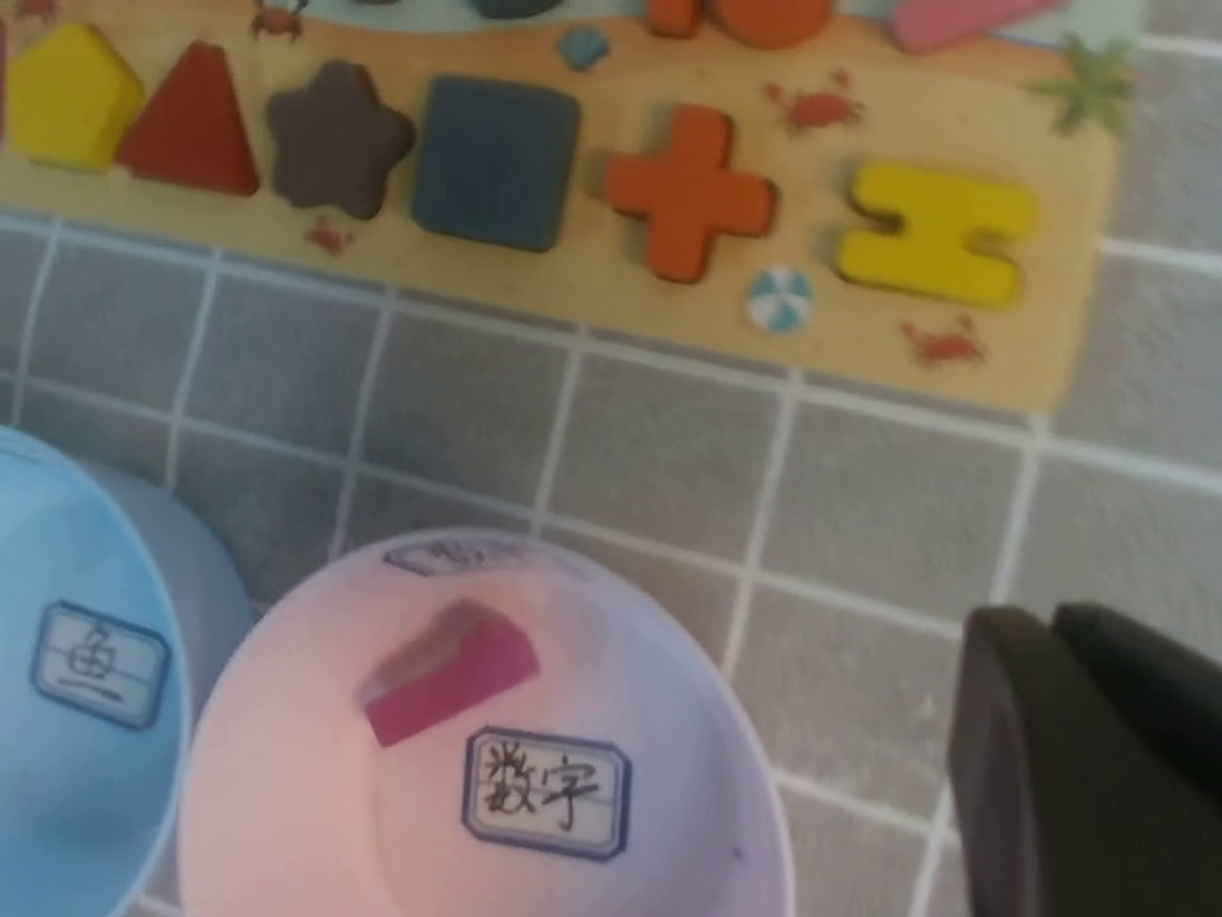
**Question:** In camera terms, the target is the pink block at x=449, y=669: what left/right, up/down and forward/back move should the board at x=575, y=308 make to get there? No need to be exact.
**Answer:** 1 in left; 3 in down; 0 in forward.

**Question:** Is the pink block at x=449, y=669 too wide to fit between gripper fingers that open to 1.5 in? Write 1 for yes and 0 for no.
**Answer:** 0

